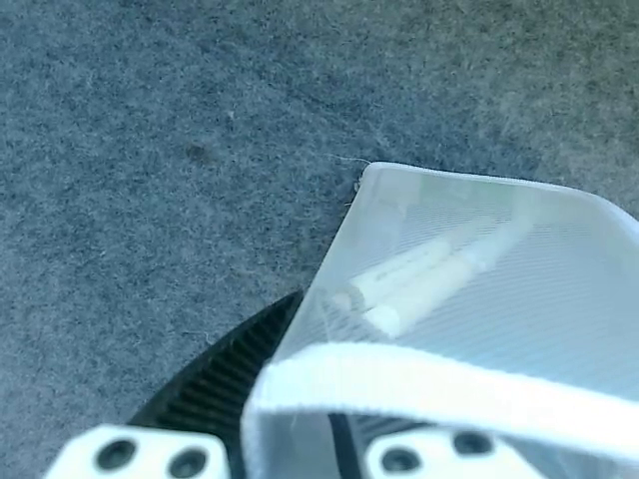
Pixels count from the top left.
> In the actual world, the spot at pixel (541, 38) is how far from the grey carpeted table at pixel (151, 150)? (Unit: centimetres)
20.6 centimetres
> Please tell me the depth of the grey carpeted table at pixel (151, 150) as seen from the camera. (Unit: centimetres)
23.3 centimetres
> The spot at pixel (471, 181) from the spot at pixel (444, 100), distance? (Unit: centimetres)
4.5 centimetres
